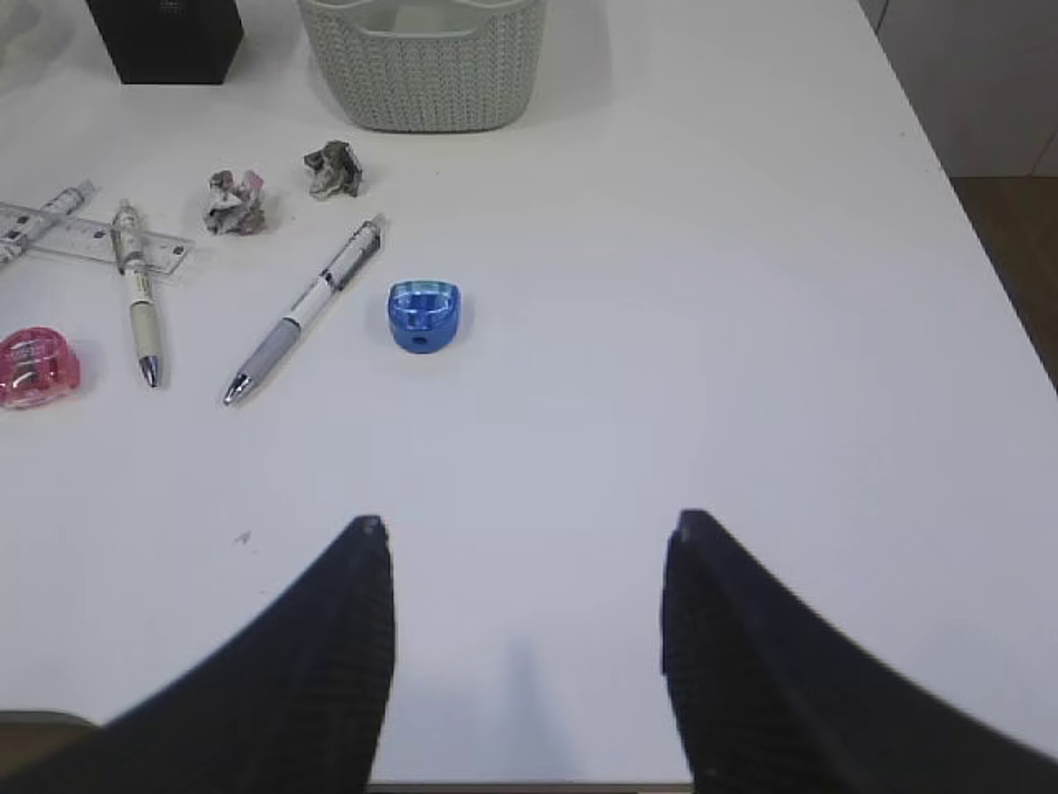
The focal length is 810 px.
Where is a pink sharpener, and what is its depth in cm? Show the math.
Location: (38, 363)
Edge pixels: (40, 328), (40, 404)
Span in the image = 404 - 328 = 76 px
Actual span: about 4.0 cm
Depth = focal length * actual span / span in the image = 810 * 4.0 / 76 = 42.6 cm
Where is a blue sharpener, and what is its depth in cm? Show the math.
Location: (424, 306)
Edge pixels: (389, 317), (458, 317)
Span in the image = 458 - 389 = 69 px
Actual span: about 3.6 cm
Depth = focal length * actual span / span in the image = 810 * 3.6 / 69 = 42.3 cm
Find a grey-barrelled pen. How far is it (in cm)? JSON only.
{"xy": [366, 240], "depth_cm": 46.7}
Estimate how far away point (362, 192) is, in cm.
50.6
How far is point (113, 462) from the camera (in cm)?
38.4
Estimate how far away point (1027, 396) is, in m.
0.404
